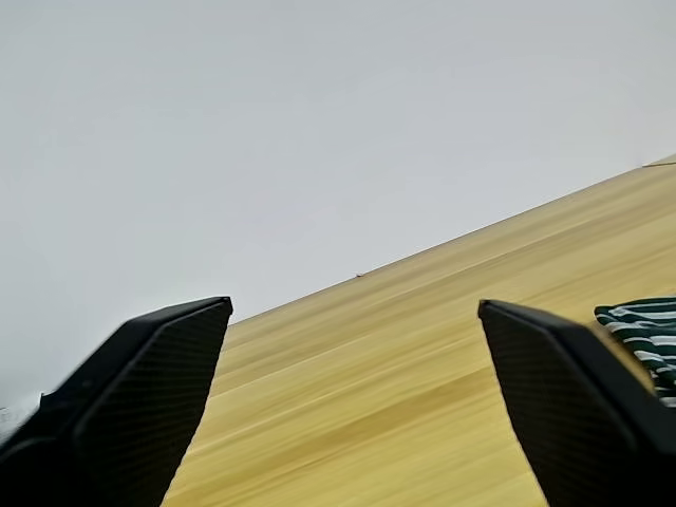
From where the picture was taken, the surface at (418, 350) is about 43.4 centimeters away.
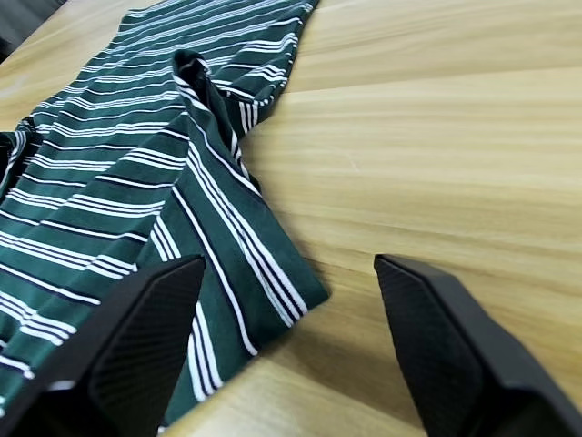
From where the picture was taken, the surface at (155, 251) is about 14.6 centimeters away.
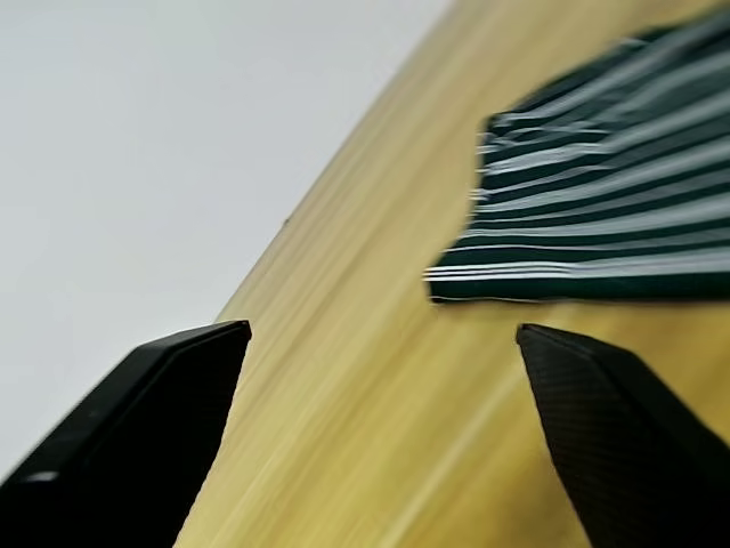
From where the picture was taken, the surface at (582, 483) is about 7.0 centimeters away.
